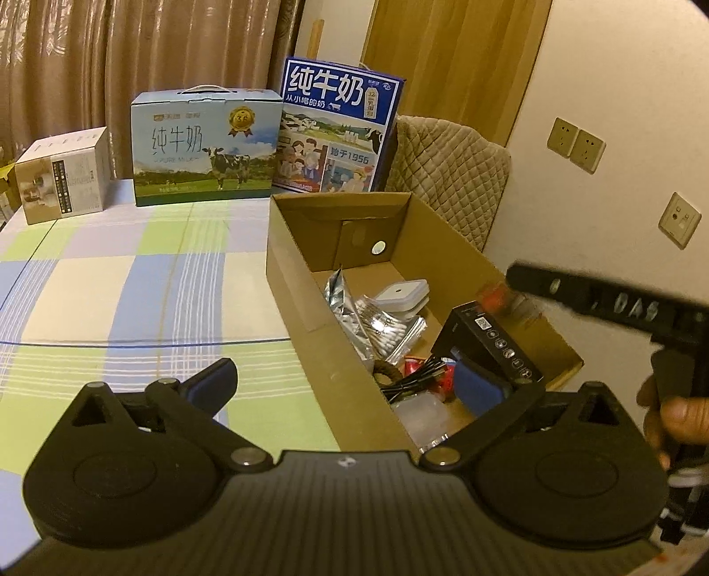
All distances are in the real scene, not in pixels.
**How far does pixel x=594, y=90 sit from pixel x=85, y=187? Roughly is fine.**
about 111 cm

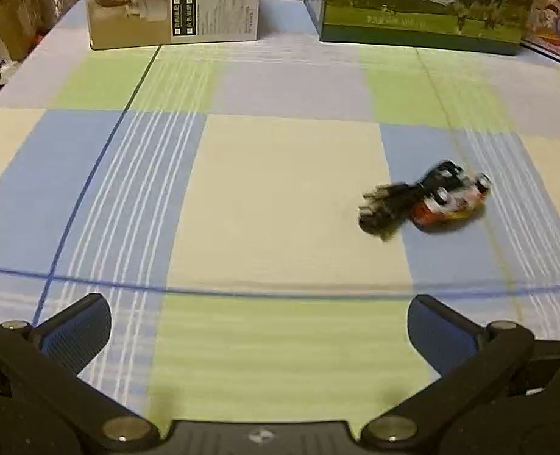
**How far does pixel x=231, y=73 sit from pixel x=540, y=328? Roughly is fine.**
about 34 cm

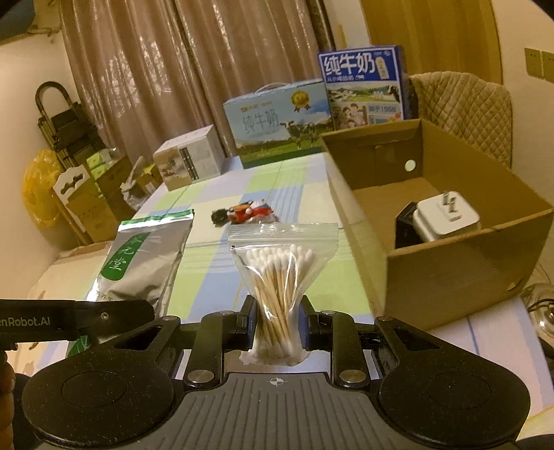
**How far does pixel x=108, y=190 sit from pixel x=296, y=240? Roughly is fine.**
about 134 cm

